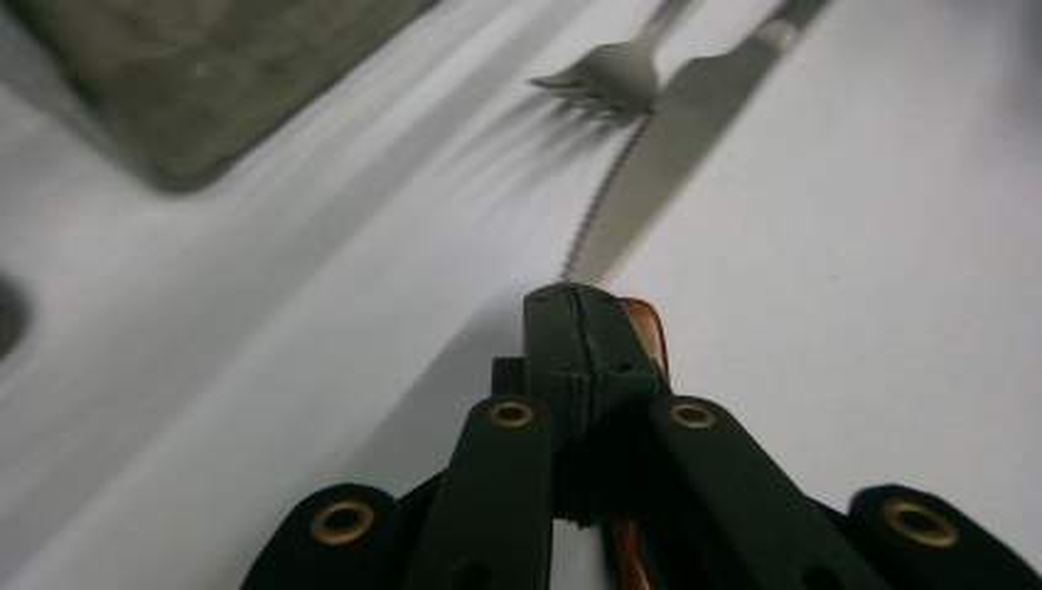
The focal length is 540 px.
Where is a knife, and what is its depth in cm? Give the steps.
Position in the image: (706, 92)
Edges: (655, 107), (709, 150)
Span in pixels = √((709 − 655)² + (150 − 107)²) = 69 px
Actual span ≈ 1.9 cm
Depth = focal length × actual span ÷ span in pixels = 540 × 1.9 ÷ 69 = 14.9 cm
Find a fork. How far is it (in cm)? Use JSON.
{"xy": [610, 82], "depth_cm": 15.0}
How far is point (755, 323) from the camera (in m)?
0.128
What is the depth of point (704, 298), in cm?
12.9
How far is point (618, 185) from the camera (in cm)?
13.6
